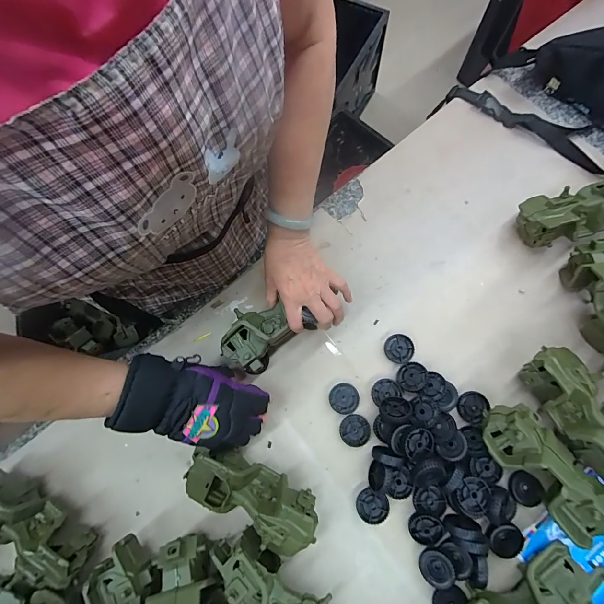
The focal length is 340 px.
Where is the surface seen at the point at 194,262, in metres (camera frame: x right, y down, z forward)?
(-0.138, -0.051, 0.436)

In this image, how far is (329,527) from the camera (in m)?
0.469

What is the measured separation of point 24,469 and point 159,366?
12.47 inches

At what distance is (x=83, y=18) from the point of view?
15.5 cm

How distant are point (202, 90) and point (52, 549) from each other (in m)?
0.551

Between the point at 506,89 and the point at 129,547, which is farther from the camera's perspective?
the point at 506,89

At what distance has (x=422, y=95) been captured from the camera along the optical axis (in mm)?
1780

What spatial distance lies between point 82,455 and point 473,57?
193.1 cm

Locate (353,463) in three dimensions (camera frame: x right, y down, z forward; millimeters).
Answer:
(75, 233, 490)

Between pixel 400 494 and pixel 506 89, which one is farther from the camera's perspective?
pixel 506 89

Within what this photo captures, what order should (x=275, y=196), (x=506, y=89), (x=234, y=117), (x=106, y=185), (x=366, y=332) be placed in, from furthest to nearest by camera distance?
(x=506, y=89) → (x=366, y=332) → (x=275, y=196) → (x=234, y=117) → (x=106, y=185)

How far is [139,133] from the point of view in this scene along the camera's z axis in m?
0.171

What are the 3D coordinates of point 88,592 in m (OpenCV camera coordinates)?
(-0.255, 0.348, 0.405)

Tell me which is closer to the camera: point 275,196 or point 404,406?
point 275,196

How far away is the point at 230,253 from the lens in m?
0.485

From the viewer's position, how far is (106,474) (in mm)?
512

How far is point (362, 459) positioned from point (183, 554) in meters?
0.259

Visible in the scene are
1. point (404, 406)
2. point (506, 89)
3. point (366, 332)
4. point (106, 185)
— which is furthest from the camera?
point (506, 89)

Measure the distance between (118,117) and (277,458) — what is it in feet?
1.539

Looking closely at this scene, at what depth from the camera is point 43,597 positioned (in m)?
0.423

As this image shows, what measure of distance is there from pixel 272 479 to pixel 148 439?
0.665ft

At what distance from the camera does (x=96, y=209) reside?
190mm

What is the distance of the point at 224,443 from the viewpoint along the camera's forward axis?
1.497ft
